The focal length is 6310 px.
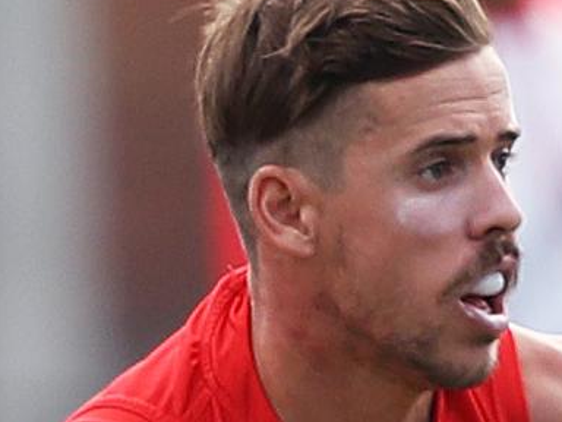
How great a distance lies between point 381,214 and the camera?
854 centimetres

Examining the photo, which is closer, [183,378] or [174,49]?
[183,378]

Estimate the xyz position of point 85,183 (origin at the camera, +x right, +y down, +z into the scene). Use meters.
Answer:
(-0.65, -0.09, 21.04)

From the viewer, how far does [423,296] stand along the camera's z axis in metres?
8.54

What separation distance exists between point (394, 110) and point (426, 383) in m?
0.42

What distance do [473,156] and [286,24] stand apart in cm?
31

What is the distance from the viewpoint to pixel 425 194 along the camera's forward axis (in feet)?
27.9

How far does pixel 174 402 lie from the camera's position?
8.63 meters

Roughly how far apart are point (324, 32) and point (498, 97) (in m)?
0.27

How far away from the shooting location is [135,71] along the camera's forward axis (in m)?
21.3

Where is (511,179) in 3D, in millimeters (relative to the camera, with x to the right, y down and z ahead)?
(474, -65, 12989)

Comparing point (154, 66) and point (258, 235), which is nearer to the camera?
point (258, 235)

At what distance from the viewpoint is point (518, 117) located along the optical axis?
509 inches

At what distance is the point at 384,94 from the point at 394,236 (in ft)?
0.64

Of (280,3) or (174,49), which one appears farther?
(174,49)

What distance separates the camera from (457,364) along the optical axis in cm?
852

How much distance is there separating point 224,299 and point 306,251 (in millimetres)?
430

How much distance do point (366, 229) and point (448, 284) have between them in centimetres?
16

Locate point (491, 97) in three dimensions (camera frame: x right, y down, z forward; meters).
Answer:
(0.28, -0.15, 8.55)

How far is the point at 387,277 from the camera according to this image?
8592mm

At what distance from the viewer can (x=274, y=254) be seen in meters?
8.80
